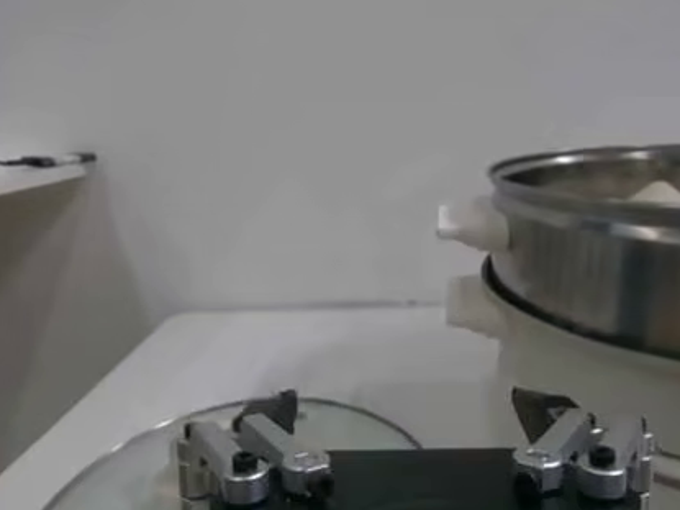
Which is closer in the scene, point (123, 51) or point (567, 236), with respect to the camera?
point (567, 236)

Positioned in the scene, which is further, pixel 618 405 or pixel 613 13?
pixel 613 13

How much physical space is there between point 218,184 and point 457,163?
30.6 centimetres

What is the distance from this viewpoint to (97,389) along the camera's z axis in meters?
0.567

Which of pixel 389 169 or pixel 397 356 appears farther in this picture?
pixel 389 169

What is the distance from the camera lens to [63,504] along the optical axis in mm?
399

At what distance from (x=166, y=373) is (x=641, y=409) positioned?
1.561 ft

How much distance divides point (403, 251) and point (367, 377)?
0.704ft

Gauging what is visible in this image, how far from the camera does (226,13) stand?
25.68 inches

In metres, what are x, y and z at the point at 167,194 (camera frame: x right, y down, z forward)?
(-0.222, -0.078, 0.721)

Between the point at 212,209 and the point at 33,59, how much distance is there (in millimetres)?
279

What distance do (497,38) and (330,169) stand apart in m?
0.251

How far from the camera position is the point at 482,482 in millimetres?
151

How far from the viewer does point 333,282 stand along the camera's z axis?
2.391 feet

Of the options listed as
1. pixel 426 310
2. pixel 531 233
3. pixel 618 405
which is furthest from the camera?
pixel 426 310

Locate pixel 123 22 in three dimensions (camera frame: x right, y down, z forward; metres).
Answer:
(-0.257, -0.278, 0.670)

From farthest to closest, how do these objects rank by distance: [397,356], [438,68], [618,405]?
[438,68] → [397,356] → [618,405]

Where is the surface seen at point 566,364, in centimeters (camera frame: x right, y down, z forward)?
(12.6, 6.1, 29.0)

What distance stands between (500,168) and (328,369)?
28.7 cm

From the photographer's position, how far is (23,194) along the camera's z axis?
74.1cm

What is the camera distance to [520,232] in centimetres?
31.0

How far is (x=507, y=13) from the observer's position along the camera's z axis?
2.003 ft

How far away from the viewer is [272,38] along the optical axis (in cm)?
65.4
